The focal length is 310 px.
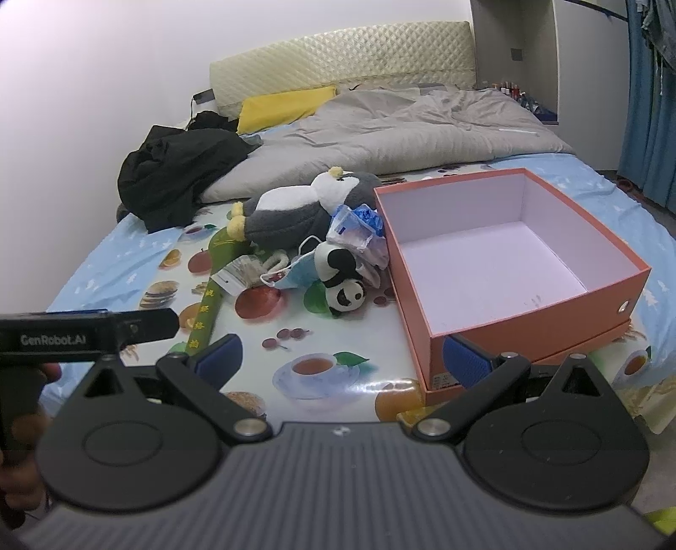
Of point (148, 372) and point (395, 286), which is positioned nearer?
point (148, 372)

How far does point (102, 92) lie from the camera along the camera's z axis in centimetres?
122.9

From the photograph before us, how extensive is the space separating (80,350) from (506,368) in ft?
0.556

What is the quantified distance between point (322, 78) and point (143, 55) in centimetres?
135.4

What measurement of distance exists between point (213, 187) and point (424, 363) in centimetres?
82.3

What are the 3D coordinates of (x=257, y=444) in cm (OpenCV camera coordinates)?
(-1.6, 3.5, 5.1)

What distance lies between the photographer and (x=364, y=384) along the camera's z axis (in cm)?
36.1

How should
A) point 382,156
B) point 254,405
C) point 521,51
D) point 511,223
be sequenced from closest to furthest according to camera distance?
point 254,405, point 511,223, point 382,156, point 521,51

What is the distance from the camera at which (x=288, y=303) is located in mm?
504

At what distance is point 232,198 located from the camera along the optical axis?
873 millimetres

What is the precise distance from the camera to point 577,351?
0.294 metres

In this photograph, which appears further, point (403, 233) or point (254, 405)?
point (403, 233)

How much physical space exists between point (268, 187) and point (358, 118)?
542 millimetres

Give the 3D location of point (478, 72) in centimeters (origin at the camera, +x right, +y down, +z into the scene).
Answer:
(93.0, -129.6, 172.3)

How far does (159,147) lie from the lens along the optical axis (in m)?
0.843

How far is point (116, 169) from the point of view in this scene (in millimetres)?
1425

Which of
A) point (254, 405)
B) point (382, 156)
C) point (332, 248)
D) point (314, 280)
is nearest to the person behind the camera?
point (254, 405)

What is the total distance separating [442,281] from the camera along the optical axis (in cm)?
48.1

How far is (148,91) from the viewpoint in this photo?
5.481 feet

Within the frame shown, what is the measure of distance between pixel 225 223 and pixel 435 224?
0.526 meters

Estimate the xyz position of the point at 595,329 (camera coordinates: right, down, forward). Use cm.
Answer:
(30.0, 8.0, 27.8)

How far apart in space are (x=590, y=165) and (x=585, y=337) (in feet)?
7.077
